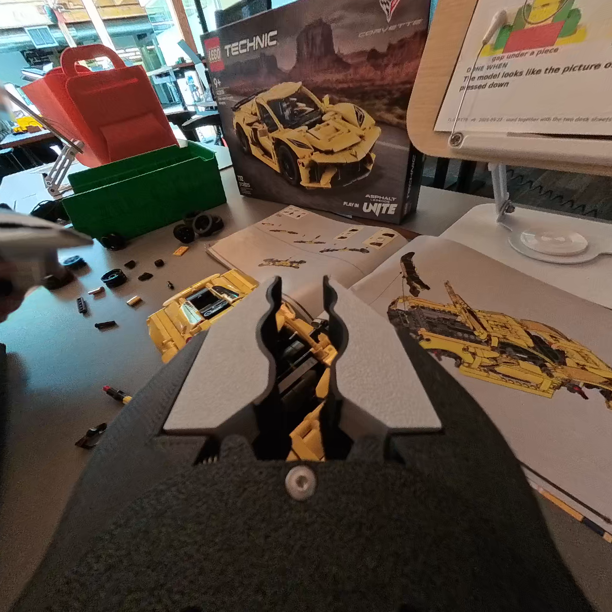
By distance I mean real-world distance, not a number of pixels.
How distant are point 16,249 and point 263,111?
0.392 meters

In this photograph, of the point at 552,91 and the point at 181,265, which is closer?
the point at 552,91

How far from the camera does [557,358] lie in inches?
8.48

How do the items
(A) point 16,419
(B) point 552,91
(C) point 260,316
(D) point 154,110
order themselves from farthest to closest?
1. (D) point 154,110
2. (A) point 16,419
3. (B) point 552,91
4. (C) point 260,316

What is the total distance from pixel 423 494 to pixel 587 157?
0.889 feet

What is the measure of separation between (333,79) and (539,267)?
0.347 metres

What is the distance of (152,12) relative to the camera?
14.311 feet

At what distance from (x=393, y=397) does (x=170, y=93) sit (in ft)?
17.220

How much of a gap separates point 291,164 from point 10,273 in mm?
402

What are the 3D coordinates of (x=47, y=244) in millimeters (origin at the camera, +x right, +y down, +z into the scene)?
(-242, -58, 241)

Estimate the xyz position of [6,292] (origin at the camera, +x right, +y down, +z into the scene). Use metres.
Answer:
(-0.293, -0.013, 0.251)

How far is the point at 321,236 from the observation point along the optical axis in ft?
1.336

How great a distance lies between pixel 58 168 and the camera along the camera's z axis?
79.9 centimetres

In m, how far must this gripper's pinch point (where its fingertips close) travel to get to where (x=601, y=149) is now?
0.230

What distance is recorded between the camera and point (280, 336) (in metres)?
0.229

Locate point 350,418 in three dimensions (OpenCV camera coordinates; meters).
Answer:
(0.012, 0.031, 0.070)

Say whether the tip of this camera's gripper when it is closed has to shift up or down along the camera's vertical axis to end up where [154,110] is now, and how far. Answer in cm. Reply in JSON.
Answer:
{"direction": "up", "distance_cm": 67.1}

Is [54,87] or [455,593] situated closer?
[455,593]

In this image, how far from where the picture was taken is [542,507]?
154mm

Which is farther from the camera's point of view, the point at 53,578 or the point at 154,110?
the point at 154,110

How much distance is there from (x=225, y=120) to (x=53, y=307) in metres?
0.440

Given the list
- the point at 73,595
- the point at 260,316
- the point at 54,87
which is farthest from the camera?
the point at 54,87

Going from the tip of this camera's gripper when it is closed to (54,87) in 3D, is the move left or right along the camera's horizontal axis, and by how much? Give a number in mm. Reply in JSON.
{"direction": "left", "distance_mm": 717}

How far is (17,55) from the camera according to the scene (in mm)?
3903

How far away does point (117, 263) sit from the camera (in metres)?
0.456

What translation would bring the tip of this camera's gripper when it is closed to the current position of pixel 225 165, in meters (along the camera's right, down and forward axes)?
(-0.253, -0.428, 0.656)

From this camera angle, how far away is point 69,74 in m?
0.729
